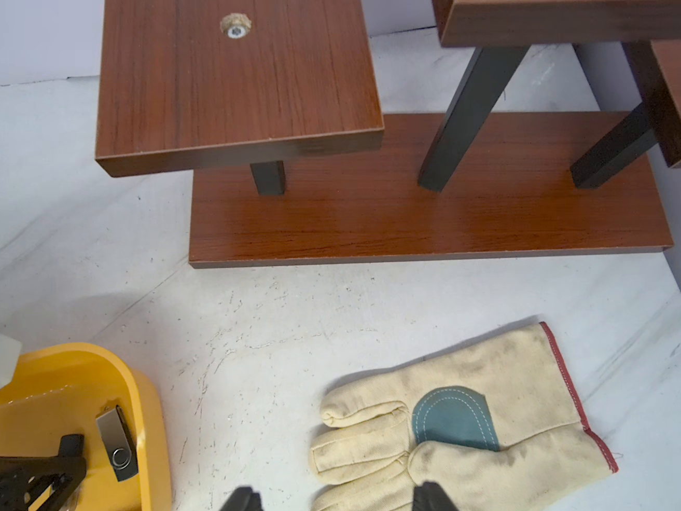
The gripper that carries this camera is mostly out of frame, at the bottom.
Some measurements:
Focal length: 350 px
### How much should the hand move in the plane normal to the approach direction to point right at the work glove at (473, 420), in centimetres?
11.7 to the right and 12.8 down

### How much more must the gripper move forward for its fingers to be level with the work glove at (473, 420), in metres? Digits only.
0.165

